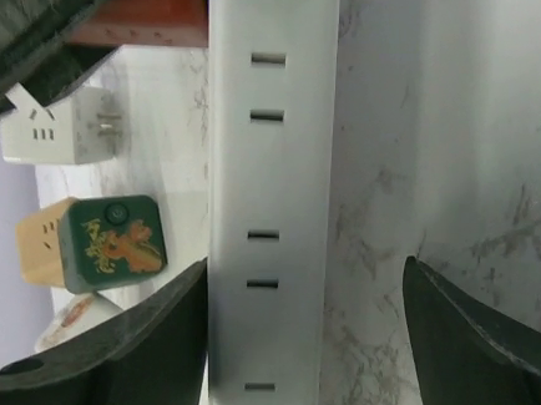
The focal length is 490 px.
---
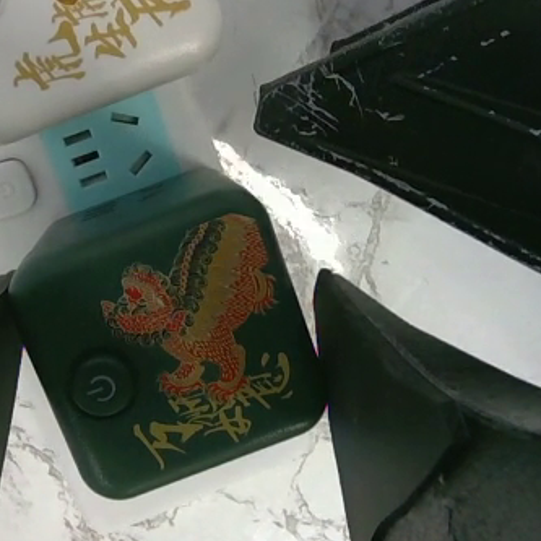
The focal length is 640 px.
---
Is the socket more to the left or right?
left
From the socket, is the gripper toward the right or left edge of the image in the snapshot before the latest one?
right
